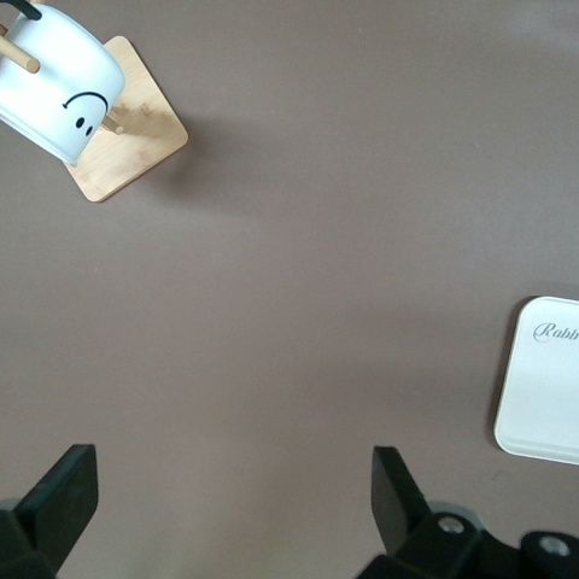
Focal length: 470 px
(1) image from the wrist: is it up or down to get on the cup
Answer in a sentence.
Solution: In the gripper's camera frame, the direction toward the cup is up.
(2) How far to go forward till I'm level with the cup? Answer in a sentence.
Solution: To be level with the cup, the gripper must still advance 7.8 inches.
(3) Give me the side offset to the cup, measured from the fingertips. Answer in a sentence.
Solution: For the fingers to line up with the cup, the hand should shift 5.6 inches to the left.
